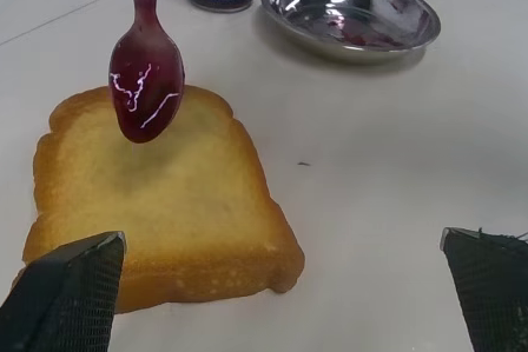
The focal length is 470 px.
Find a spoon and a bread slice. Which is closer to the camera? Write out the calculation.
Spoon: pixel (144, 61), depth ≈ 16.4 cm
Bread slice: pixel (159, 196), depth ≈ 20.6 cm
Compare the depths: 16.4 < 20.6
Closer to the camera: spoon
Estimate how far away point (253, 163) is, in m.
0.230
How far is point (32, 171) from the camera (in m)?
0.232
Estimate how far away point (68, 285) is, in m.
0.073
